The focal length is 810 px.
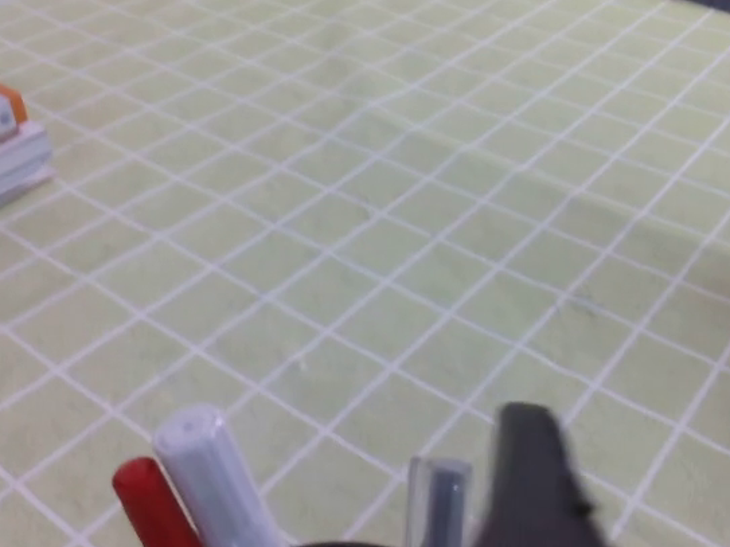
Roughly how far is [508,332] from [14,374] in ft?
0.75

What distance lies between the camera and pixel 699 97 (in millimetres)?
573

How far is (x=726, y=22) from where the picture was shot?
2.199 ft

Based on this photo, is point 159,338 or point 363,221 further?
point 363,221

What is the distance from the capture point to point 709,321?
0.40 metres

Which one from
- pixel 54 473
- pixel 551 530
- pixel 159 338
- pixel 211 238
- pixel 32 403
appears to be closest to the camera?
pixel 551 530

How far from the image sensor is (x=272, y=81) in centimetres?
59.1

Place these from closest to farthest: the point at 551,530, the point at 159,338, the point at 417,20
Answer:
the point at 551,530
the point at 159,338
the point at 417,20

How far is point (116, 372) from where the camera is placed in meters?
0.37

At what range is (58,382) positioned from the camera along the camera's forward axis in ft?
1.20

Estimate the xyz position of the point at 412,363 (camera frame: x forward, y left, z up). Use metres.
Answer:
(0.375, -0.022, -0.042)

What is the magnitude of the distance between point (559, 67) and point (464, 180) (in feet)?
0.57

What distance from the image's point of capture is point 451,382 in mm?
366

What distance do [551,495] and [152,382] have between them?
0.30m

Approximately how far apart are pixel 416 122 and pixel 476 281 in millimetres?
166

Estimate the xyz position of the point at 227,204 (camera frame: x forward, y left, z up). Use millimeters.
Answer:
(473, 79, 40)

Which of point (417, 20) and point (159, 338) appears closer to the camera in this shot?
point (159, 338)

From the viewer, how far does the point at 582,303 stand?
40.8cm

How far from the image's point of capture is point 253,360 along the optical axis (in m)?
0.38

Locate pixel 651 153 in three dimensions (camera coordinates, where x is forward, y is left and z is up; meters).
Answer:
(0.517, -0.181, 0.076)

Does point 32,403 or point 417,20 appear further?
point 417,20

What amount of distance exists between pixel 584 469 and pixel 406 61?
37.9 cm

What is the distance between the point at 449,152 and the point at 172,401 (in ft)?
0.82
